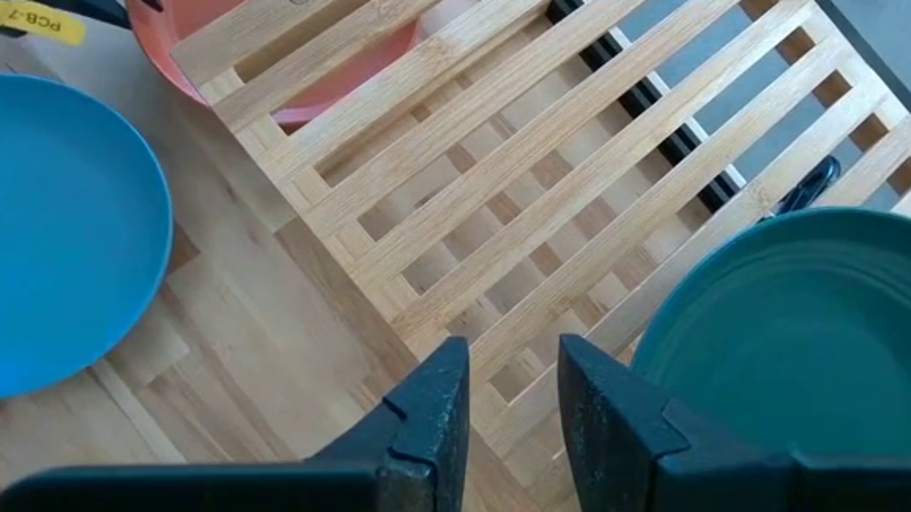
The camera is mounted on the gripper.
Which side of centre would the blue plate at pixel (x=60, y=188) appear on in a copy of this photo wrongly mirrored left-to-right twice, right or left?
left
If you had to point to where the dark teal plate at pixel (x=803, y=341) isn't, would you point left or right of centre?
left
